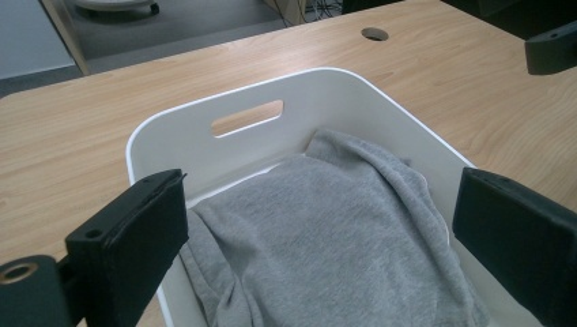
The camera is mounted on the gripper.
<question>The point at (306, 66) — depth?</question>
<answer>43.9 cm.</answer>
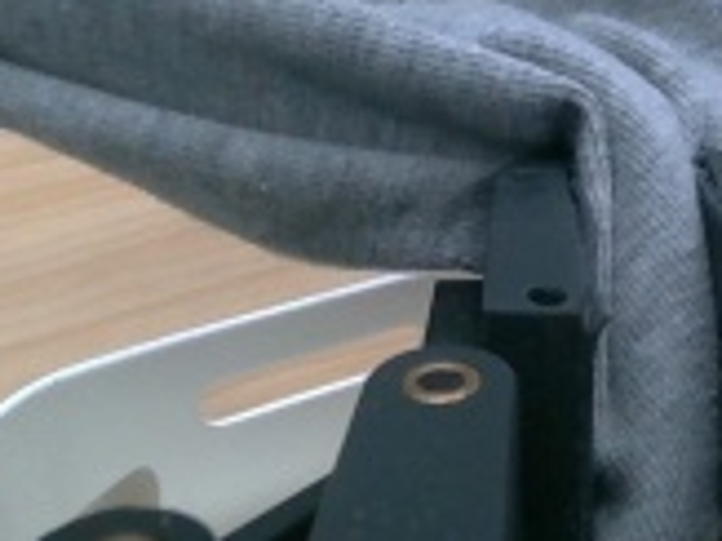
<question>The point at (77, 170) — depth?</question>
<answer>47.0 cm.</answer>
